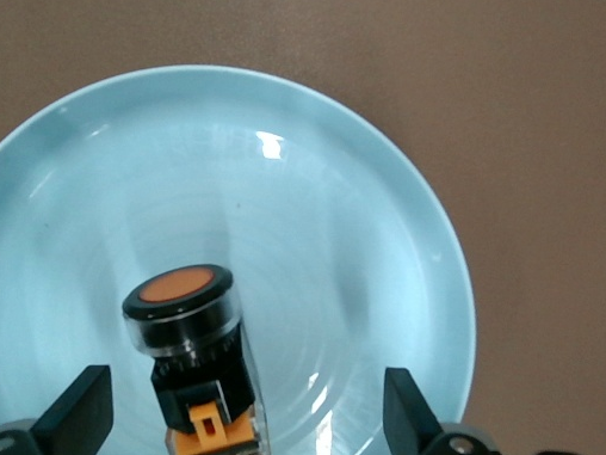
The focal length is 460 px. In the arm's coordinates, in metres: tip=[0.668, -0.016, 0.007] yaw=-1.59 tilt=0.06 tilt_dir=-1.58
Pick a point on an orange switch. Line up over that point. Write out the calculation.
Orange switch: at (197, 380)
Where the gripper would land: (247, 392)
Error right in the image ~ -0.014 m
Error up in the image ~ 0.016 m
Image right, in the arm's axes = (cos(yaw), sin(yaw)) = (cos(-1.59), sin(-1.59)) = (-0.019, -1.000)
Image up, in the arm's axes = (-sin(yaw), cos(yaw)) = (1.000, -0.019)
Move = error right * image right + error up * image up = -0.014 * (-0.019, -1.000) + 0.016 * (1.000, -0.019) = (0.016, 0.014) m
Goal = tip + move = (0.668, -0.016) + (0.016, 0.014) = (0.684, -0.002) m
Length of the move = sqrt(0.016**2 + 0.014**2) = 0.021 m
Lined up to begin with (within 0.02 m)? 0.021 >= 0.02, so no
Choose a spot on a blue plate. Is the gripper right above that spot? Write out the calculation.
Blue plate: at (251, 165)
Where the gripper would land: (247, 392)
Error right in the image ~ 0.003 m
Error up in the image ~ 0.080 m
Image right, in the arm's axes = (cos(yaw), sin(yaw)) = (cos(-1.59), sin(-1.59)) = (-0.019, -1.000)
Image up, in the arm's axes = (-sin(yaw), cos(yaw)) = (1.000, -0.019)
Move = error right * image right + error up * image up = 0.003 * (-0.019, -1.000) + 0.080 * (1.000, -0.019) = (0.080, -0.005) m
Goal = tip + move = (0.668, -0.016) + (0.080, -0.005) = (0.748, -0.021) m
Length of the move = sqrt(0.080**2 + (-0.005)**2) = 0.080 m
Lined up (within 0.02 m)? 0.080 >= 0.02, so no
